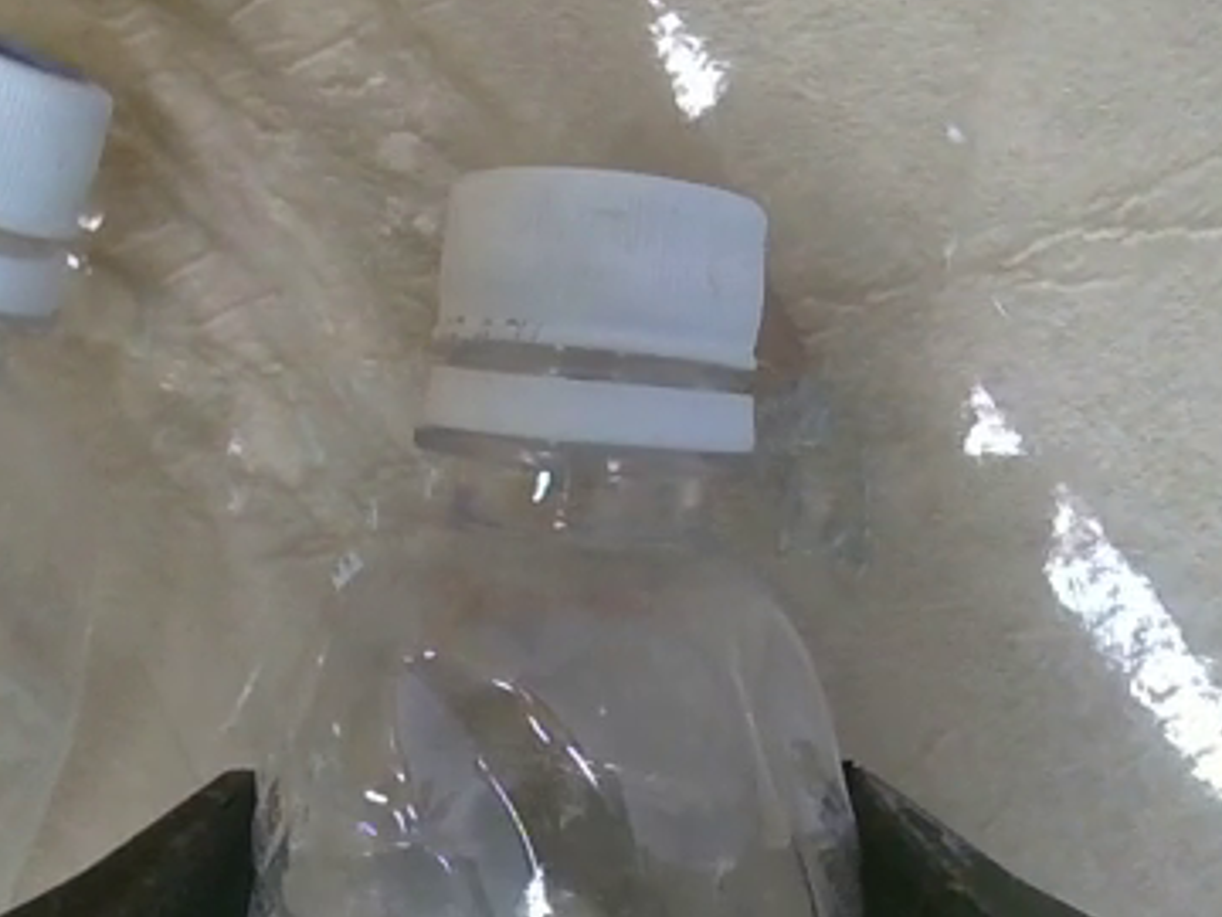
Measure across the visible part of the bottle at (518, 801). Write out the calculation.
Physical size ≈ 5.4 cm
Edge pixels: (263, 801), (846, 801)
Size in the image = 846 - 263 = 583 px
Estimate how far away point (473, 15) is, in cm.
15.3
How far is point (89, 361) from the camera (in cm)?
16.9
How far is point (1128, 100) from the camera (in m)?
0.143
